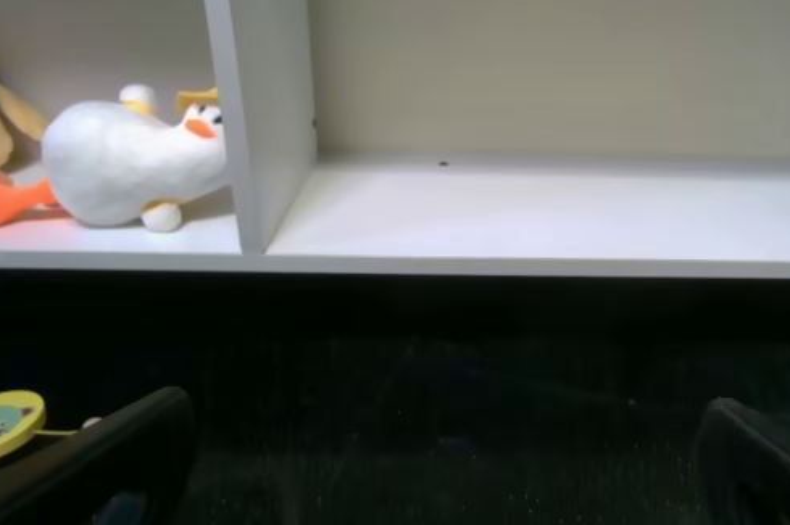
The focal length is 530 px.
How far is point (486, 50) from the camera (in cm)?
44.7
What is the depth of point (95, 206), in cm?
33.1
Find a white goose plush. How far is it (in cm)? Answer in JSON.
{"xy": [133, 165], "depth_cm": 32.1}
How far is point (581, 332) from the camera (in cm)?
40.9
